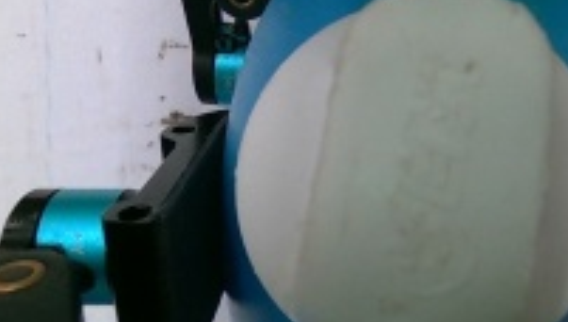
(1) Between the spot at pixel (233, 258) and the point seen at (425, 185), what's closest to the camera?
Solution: the point seen at (425, 185)
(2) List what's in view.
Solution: Black and teal gripper parts, a blue-rimmed round item, a pale rounded block, a marked white surface
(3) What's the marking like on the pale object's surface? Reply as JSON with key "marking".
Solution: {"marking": "faint raised or embossed marks"}
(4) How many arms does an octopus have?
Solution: Eight arms
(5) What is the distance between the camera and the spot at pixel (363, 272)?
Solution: around 6.7 centimeters
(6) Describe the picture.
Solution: A close-up shows a pale, rounded block over a round white and blue item, with black and teal gripper parts at the left against a stained white surface.
